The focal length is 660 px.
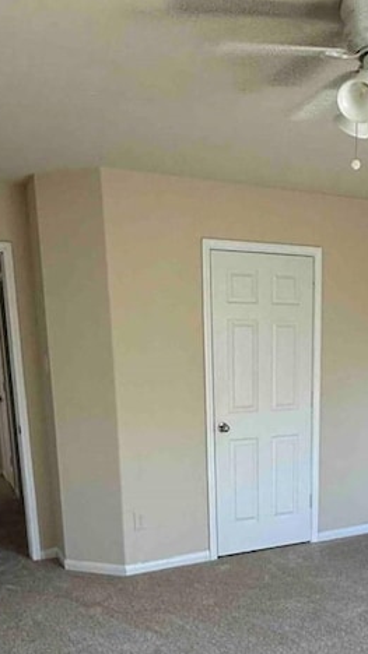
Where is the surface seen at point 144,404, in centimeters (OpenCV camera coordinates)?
(-24, 50, 411)

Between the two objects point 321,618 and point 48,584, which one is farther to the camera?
point 48,584

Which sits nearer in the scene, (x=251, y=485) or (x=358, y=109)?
(x=358, y=109)

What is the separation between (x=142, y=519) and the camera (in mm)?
4078

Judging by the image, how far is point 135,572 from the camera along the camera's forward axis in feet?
13.2

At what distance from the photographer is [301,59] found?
246 centimetres

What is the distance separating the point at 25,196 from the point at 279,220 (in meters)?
1.55

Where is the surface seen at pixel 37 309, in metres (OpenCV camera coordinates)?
(-0.89, -0.05, 4.38)

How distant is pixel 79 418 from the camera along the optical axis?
412cm

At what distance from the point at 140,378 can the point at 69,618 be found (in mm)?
1484

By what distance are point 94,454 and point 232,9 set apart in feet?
8.64

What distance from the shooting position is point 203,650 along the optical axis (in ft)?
9.52

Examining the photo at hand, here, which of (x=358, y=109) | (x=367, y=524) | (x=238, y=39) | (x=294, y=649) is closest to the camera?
(x=358, y=109)

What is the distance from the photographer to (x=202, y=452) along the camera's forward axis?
4245 mm

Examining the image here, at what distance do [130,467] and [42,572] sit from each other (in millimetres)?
907

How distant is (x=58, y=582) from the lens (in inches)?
154

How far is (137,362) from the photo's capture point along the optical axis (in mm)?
4110

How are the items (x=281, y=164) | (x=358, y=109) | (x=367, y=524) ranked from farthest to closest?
(x=367, y=524)
(x=281, y=164)
(x=358, y=109)

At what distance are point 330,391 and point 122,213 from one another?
181 centimetres

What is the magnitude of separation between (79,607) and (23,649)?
0.53 meters

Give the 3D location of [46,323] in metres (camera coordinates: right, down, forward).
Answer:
(-0.80, 0.03, 4.20)

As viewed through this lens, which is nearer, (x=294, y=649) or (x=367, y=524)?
(x=294, y=649)

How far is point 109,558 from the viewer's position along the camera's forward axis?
405 centimetres
